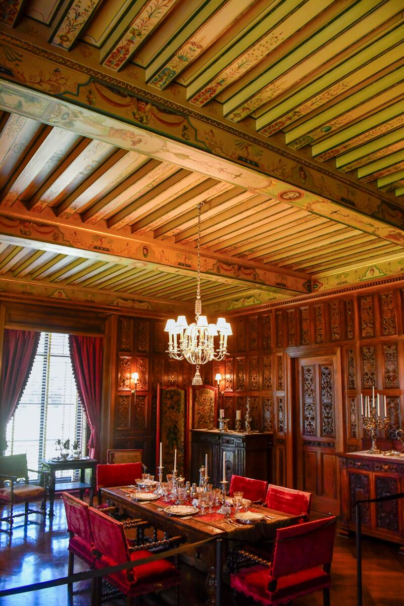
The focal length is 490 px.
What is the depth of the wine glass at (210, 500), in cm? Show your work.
Edges: (210, 491), (211, 512)
Physical size ≈ 19.5 cm
Size in pixels = √((211 − 210)² + (512 − 491)²) = 21 px
Distance from the camera = focal length × physical size / size in pixels = 490 × 19.5 / 21 = 455.0 cm
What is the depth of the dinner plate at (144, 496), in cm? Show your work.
Edges: (131, 495), (160, 495)
Physical size ≈ 29.0 cm
Size in pixels = 160 − 131 = 29 px
Distance from the camera = focal length × physical size / size in pixels = 490 × 29.0 / 29 = 490.0 cm
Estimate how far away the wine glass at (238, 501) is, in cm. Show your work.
Edges: (238, 491), (235, 514)
Physical size ≈ 20.6 cm
Size in pixels = √((238 − 235)² + (514 − 491)²) = 23 px
Distance from the camera = focal length × physical size / size in pixels = 490 × 20.6 / 23 = 438.9 cm
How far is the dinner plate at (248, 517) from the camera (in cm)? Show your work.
Edges: (234, 517), (265, 517)
Physical size ≈ 25.8 cm
Size in pixels = 265 − 234 = 31 px
Distance from the camera = focal length × physical size / size in pixels = 490 × 25.8 / 31 = 407.8 cm
